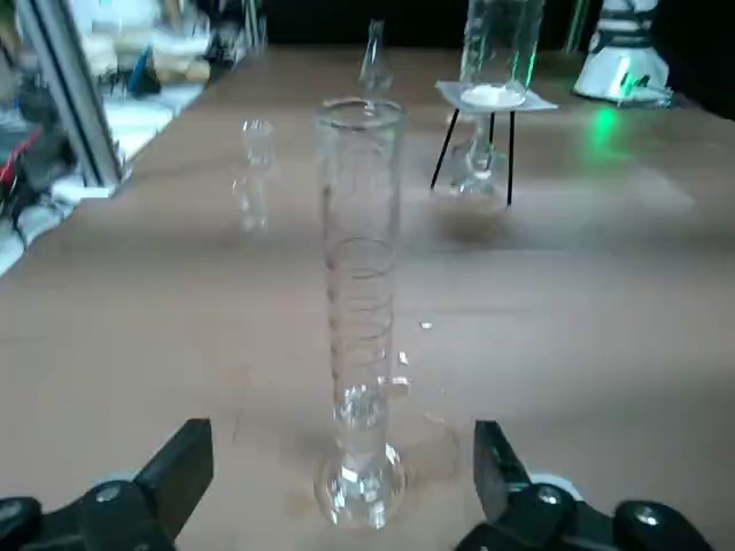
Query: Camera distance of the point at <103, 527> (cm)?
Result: 8.2 centimetres
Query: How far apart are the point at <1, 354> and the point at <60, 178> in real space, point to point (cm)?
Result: 39.9 centimetres
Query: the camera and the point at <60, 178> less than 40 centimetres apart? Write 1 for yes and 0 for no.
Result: 0
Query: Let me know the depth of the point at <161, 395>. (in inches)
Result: 13.7 inches
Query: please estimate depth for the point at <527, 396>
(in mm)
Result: 352 millimetres
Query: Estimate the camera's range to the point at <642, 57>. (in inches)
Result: 39.7 inches
